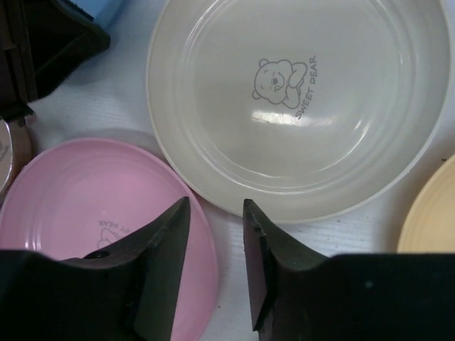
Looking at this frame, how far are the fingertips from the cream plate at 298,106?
approx 106 mm
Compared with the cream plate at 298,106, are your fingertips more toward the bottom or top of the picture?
bottom
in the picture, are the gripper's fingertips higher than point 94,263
yes
